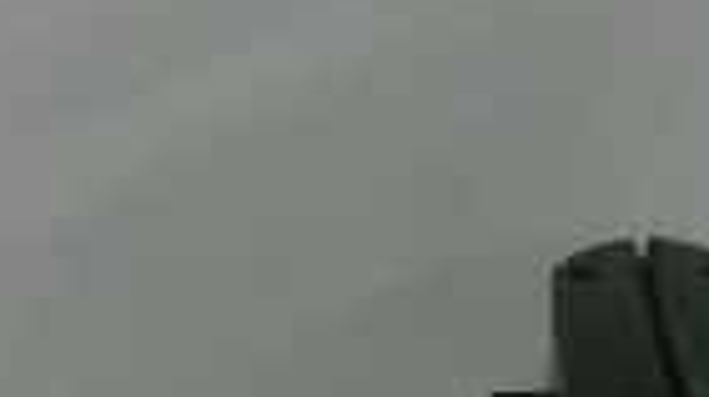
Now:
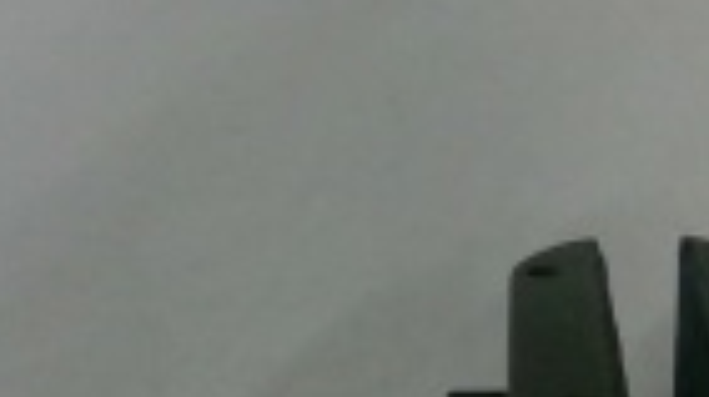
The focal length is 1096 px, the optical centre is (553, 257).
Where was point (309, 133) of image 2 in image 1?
out of view
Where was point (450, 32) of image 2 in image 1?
out of view
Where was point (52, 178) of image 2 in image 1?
out of view
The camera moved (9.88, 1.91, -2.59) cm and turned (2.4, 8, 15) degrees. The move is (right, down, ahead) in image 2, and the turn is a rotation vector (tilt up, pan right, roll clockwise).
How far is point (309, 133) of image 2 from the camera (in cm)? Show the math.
Match in image 1: out of view, so can't triangulate
Depth by eye ~ 14.5 cm
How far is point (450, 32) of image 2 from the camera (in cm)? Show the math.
Match in image 1: out of view, so can't triangulate
Depth by eye ~ 14.8 cm
